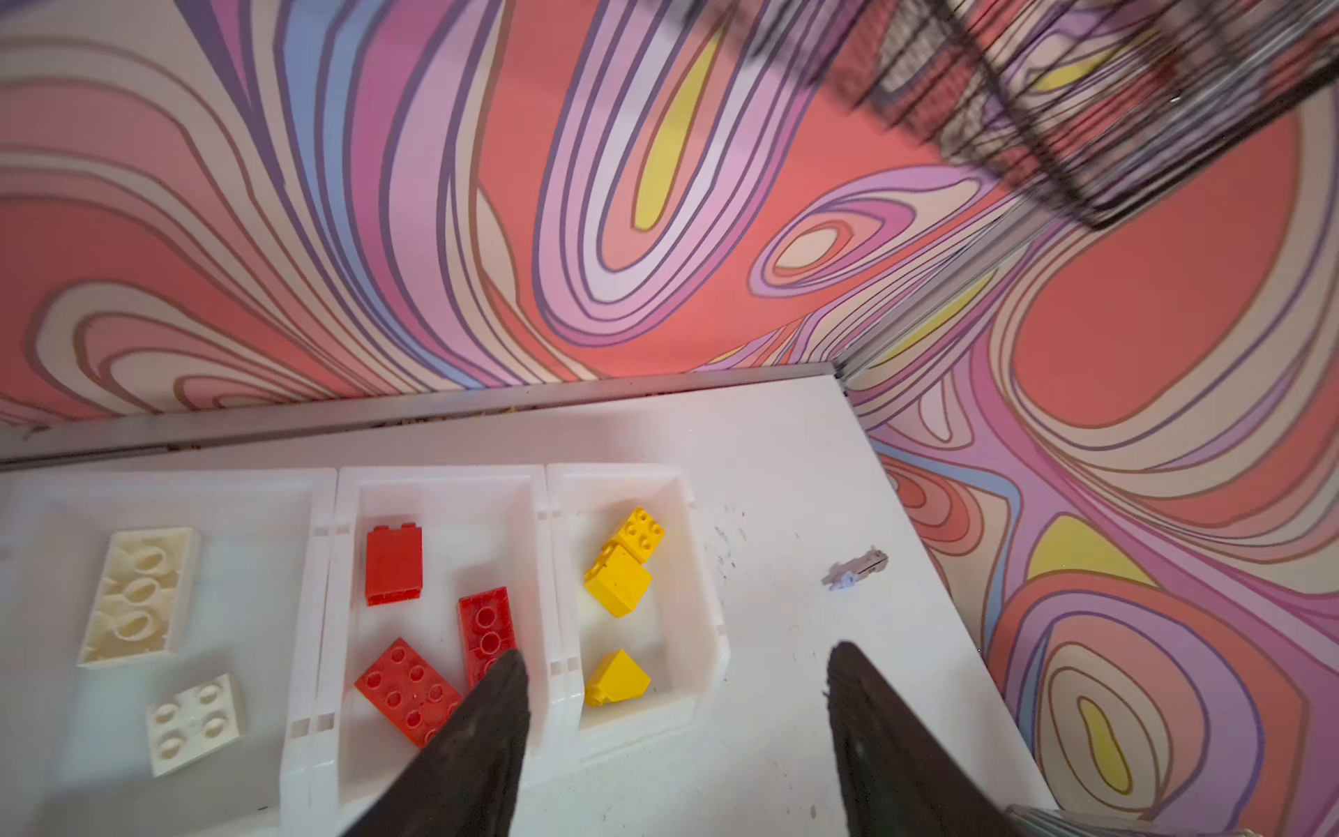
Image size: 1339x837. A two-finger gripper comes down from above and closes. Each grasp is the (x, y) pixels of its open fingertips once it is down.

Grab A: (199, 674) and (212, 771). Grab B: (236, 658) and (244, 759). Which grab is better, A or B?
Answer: A

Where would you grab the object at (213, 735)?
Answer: [[195, 790], [206, 661]]

